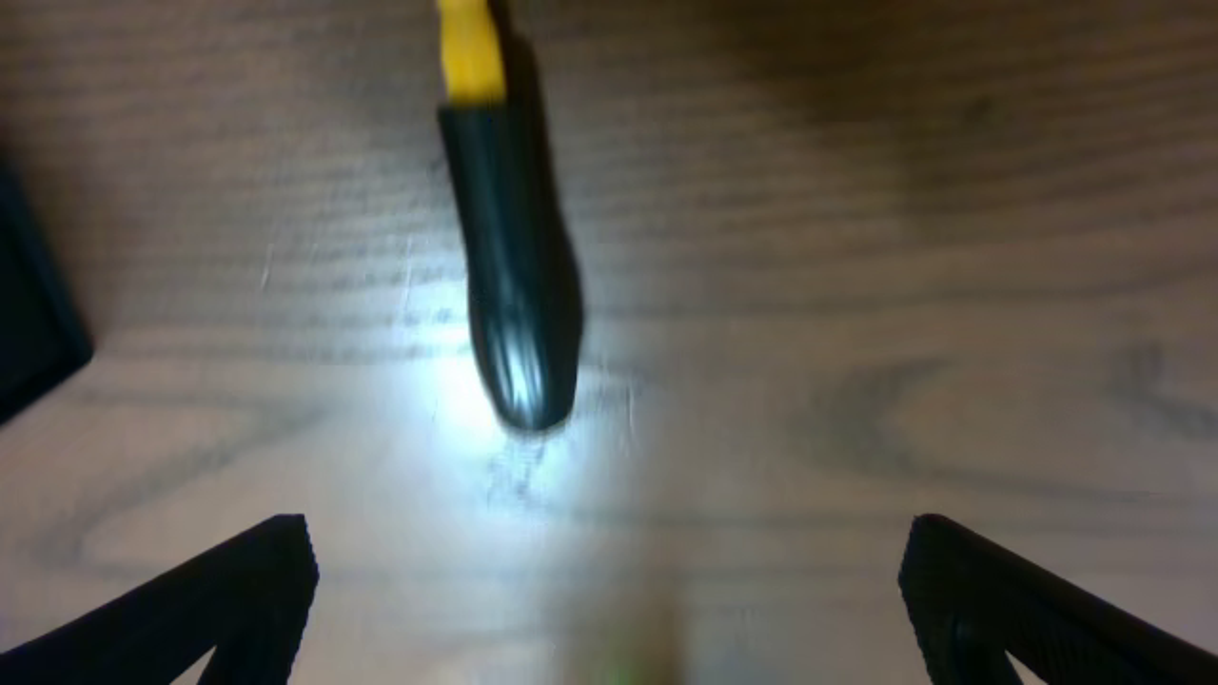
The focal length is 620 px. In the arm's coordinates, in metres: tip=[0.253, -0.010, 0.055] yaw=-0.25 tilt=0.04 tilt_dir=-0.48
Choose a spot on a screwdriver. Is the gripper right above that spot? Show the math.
Screwdriver: at (526, 364)
Going straight down, the gripper lands at: (593, 360)
Error right in the image ≈ -0.015 m
Error up in the image ≈ 0.010 m
Image right, in the arm's axes = (cos(yaw), sin(yaw)) = (cos(-0.25), sin(-0.25)) = (0.969, -0.247)
Image up, in the arm's axes = (-sin(yaw), cos(yaw)) = (0.247, 0.969)
Move = error right · image right + error up · image up = -0.015 · (0.969, -0.247) + 0.010 · (0.247, 0.969) = (-0.012, 0.013) m
New position = tip + move = (0.253, -0.010) + (-0.012, 0.013) = (0.241, 0.003) m
Length of the move = √((-0.012)² + 0.013²) = 0.018 m
Lined up (within 0.02 m)? 0.018 < 0.02, so yes
